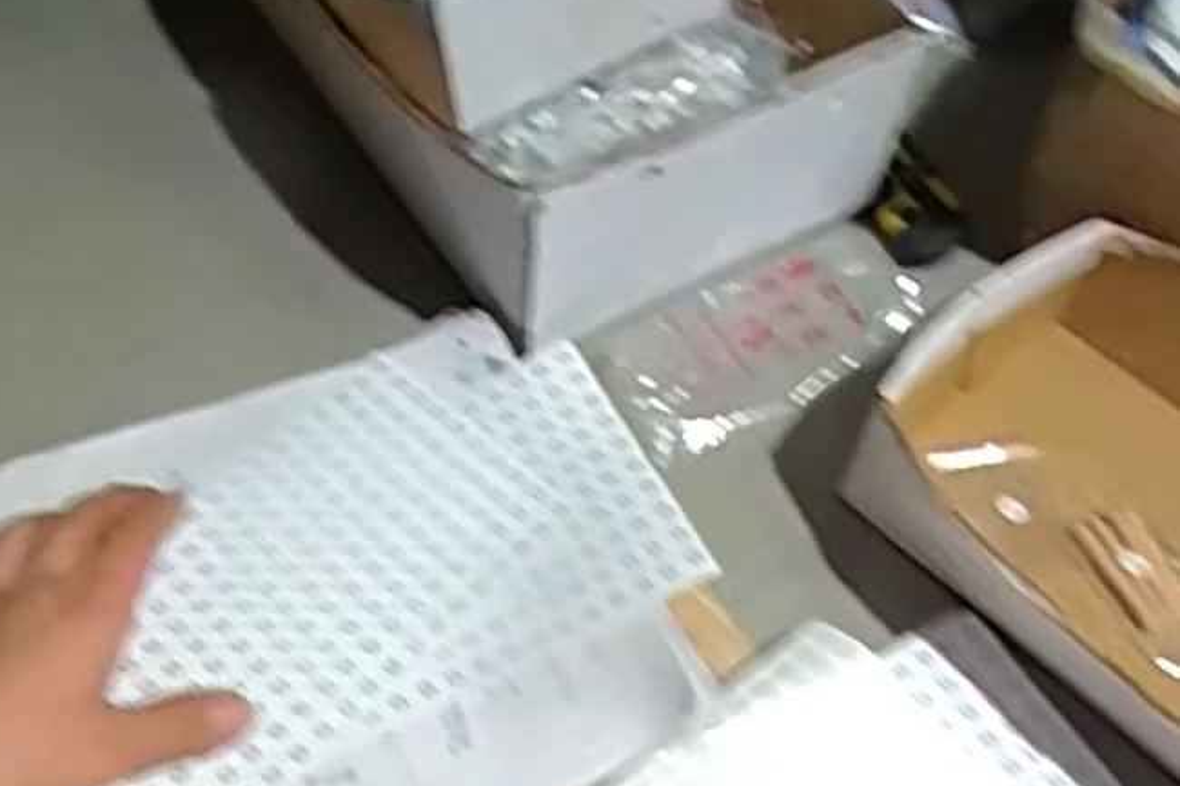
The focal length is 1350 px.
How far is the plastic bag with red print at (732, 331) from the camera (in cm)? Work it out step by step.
Endpoints: (620, 411), (920, 279)
Real size ≈ 14.9 cm
Size in pixels = √((920 − 620)² + (411 − 279)²) = 328 px
Depth = focal length × real size ÷ size in pixels = 1350 × 14.9 ÷ 328 = 61.3 cm
